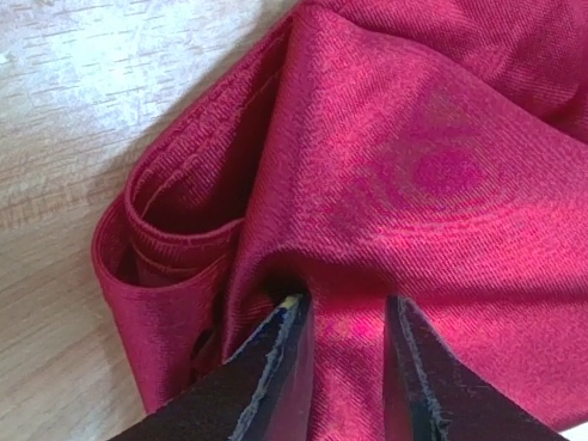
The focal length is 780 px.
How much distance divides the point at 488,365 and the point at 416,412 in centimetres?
10.3

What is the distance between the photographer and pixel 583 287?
0.183 m

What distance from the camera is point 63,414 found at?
0.449ft

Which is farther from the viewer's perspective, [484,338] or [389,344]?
[484,338]

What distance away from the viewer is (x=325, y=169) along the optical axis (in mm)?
140

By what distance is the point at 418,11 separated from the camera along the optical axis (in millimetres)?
147

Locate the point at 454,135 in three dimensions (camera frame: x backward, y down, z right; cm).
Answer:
(-15.4, -1.7, 3.2)

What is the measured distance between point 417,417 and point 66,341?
6.9cm

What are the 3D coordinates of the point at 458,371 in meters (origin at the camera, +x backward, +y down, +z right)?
(-0.104, 0.020, 0.022)

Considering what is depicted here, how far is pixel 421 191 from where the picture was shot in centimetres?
15.2

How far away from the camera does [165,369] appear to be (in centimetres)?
13.7

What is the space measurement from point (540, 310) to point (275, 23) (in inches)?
3.85

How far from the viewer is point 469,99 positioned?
0.503 feet

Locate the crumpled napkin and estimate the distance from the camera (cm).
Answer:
[577,123], 18.5 cm

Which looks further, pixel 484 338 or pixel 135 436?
pixel 484 338

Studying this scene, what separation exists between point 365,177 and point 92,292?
5.3cm

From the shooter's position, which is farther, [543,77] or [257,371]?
[543,77]

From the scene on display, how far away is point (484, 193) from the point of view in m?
0.159
